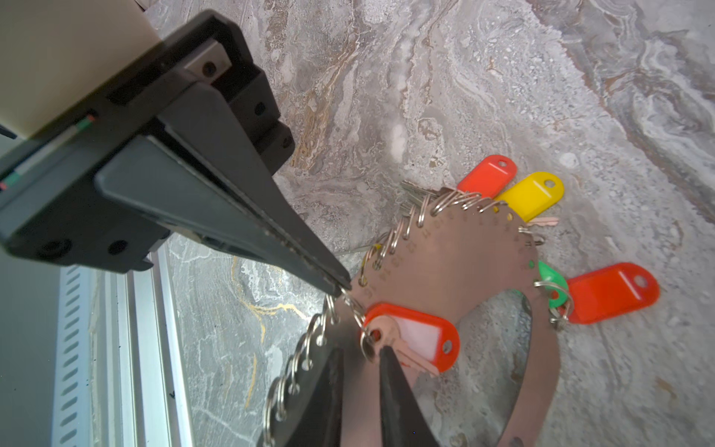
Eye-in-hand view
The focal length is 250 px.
The red tag seen at 420,340 is how far from the camera? [inches] Round it.

4 inches

For the red tag seen at 420,340, what's the left/right correction for the gripper? [inches] Round it.

1 inch right

